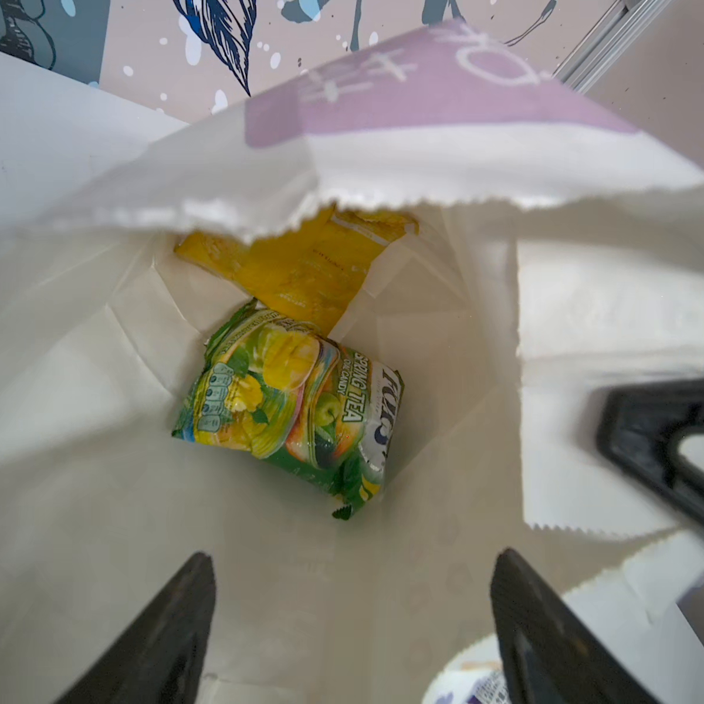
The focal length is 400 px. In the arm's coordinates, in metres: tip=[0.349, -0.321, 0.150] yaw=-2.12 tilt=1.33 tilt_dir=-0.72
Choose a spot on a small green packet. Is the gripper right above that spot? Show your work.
Small green packet: pixel (289, 397)
Going straight down, the gripper lands at: (163, 671)
Offset right in the image ≈ 0.016 m
Offset up in the image ≈ 0.110 m
Image right, in the arm's axes = (cos(yaw), sin(yaw)) = (cos(-2.12), sin(-2.12)) = (-0.522, -0.853)
Image up, in the arm's axes = (-sin(yaw), cos(yaw)) = (0.853, -0.522)
Move = offset right * image right + offset up * image up = 0.016 * (-0.522, -0.853) + 0.110 * (0.853, -0.522) = (0.085, -0.071) m
New position = tip + move = (0.349, -0.321) + (0.085, -0.071) = (0.434, -0.392) m
Length of the move = sqrt(0.085^2 + (-0.071)^2) = 0.111 m
Lined up (within 0.02 m)? 0.111 >= 0.02, so no
